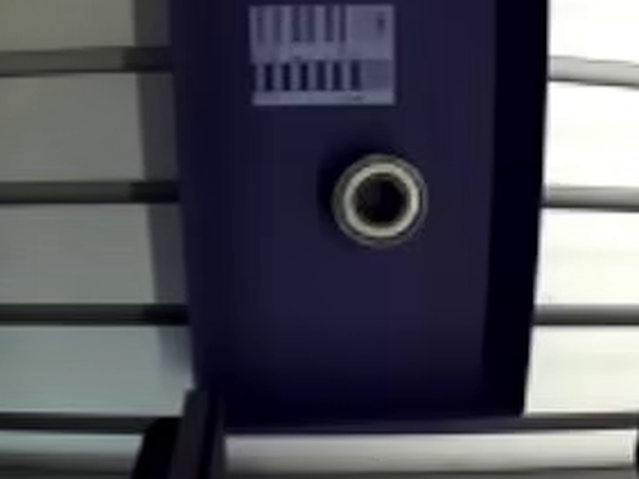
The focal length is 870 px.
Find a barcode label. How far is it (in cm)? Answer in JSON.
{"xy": [321, 55], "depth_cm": 29.6}
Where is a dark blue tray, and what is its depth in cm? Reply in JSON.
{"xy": [256, 328], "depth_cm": 33.5}
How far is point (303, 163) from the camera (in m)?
0.311
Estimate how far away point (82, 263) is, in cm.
33.2
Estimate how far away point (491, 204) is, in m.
0.317
